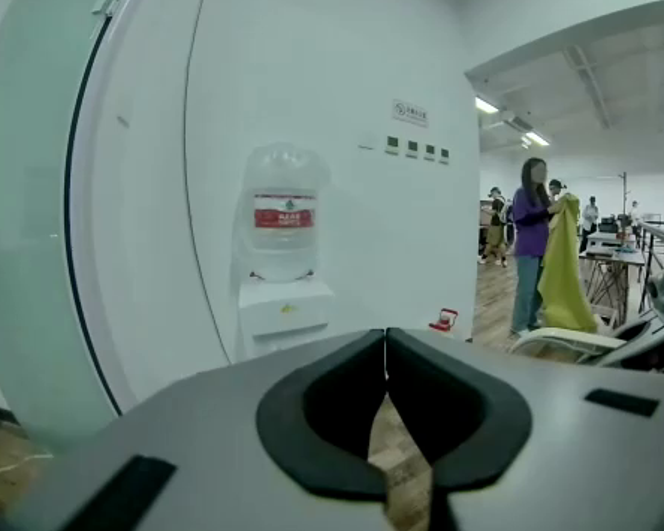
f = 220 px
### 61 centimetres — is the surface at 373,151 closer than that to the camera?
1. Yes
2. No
2. No

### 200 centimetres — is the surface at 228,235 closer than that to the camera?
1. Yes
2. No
1. Yes

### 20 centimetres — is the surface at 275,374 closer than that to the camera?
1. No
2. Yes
2. Yes

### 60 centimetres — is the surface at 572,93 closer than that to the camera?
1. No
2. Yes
1. No

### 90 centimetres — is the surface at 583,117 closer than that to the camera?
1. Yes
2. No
2. No

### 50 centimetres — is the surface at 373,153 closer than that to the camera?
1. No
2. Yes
1. No

